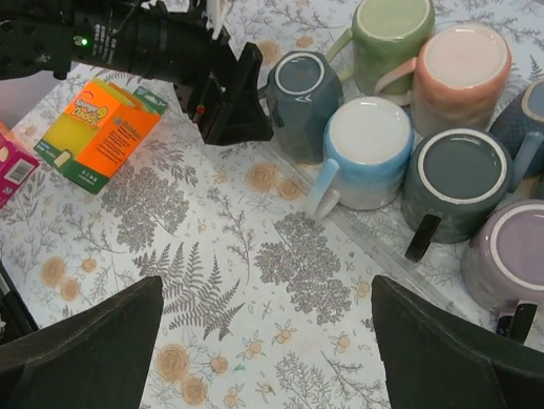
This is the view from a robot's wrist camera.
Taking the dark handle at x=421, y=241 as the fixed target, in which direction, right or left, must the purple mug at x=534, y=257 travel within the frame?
left
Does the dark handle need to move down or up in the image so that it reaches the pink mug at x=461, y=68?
up
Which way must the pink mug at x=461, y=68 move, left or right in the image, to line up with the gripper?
left
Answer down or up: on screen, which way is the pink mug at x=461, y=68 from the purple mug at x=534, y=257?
up
